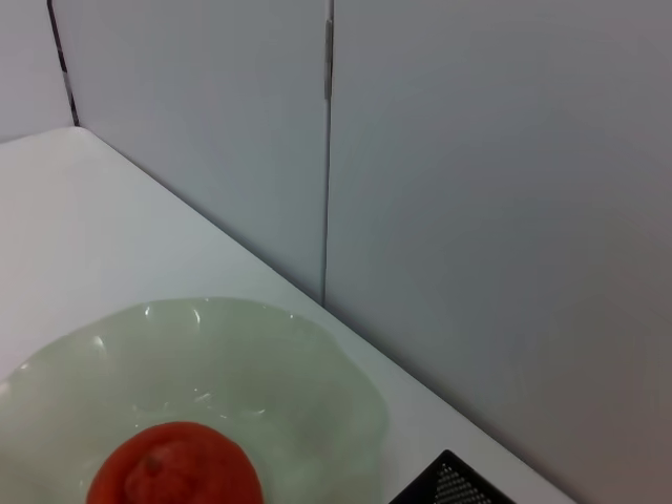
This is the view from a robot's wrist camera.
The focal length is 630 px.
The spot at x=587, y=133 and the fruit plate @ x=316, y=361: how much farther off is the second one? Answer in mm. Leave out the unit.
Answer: 100
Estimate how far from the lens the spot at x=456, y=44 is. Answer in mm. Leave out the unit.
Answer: 315
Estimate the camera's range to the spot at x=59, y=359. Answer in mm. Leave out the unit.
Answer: 369
